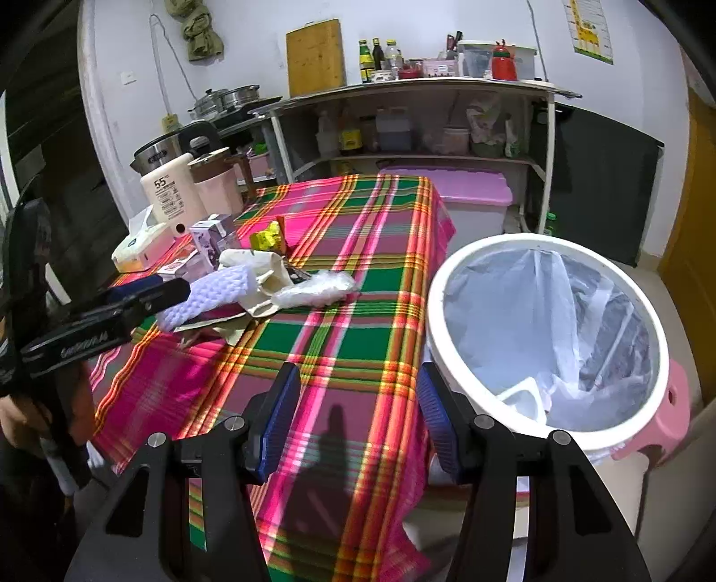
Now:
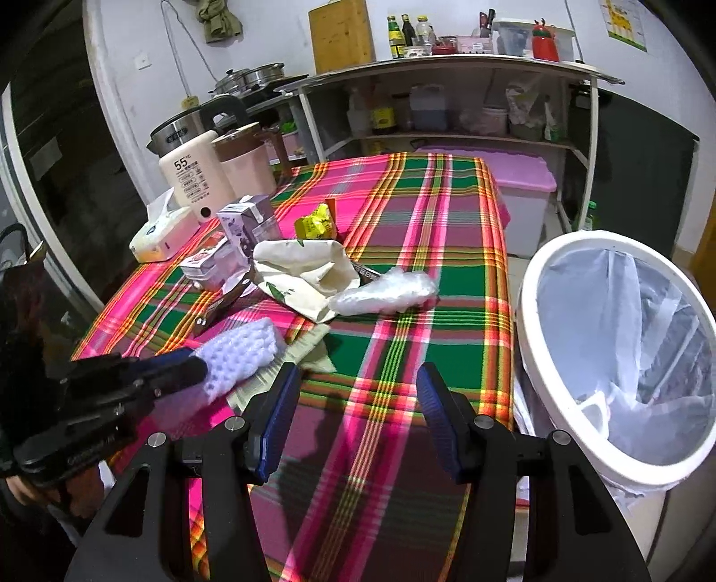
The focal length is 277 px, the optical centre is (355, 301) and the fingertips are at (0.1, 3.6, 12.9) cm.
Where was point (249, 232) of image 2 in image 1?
[215, 244]
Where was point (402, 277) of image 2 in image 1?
[327, 276]
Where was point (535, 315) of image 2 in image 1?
[439, 303]
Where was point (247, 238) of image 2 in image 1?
[213, 249]
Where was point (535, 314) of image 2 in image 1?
[439, 303]
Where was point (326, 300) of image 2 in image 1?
[268, 297]
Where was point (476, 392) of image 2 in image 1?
[381, 363]
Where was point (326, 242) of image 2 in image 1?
[268, 254]
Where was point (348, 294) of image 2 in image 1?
[285, 290]
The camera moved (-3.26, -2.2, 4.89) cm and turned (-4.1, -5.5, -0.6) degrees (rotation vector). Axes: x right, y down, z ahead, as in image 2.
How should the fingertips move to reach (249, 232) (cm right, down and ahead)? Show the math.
Same point in image 1: (215, 244)
Lens distortion: too large to triangulate
Depth ≈ 24.1 cm
Right of the camera ≈ -10.0 cm
Down from the camera ≈ -6.5 cm
Offset = (right, down, depth) - fingertips = (-10.0, -6.5, 24.1) - (0.1, 3.6, 12.9) = (-10.1, -10.1, 11.2) cm
Would the fingertips close on that exact spot? no
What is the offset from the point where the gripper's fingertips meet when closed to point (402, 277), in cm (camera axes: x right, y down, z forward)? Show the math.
Same point in image 1: (327, 276)
Lens distortion: small
With the camera's turn undone = (327, 276) rotated by (4.1, 5.5, 0.6) degrees = (354, 256)
Shift in x = 354 - 402 = -48 px
Pixels from centre = 354 - 355 = -1 px
Depth = (focal length * move right - pixels from centre * move ahead) / shift = (277 * (-3.26) - (-1) * 4.89) / (-48) = (-903.02 - (-4.89)) / (-48) = -898.13 / (-48) = 18.7 cm
Right of the camera = (x - centre x) * depth / focal length = (402 - 355) * 18.7 / 277 = 3.2 cm
Down from the camera = (y - centre y) * depth / focal length = (277 - 301) * 18.7 / 277 = -1.6 cm
Offset = (right, down, depth) - fingertips = (3.2, -1.6, 18.7) - (0.1, 3.6, 12.9) = (3.1, -5.2, 5.8) cm
Would the fingertips close on that exact spot? no
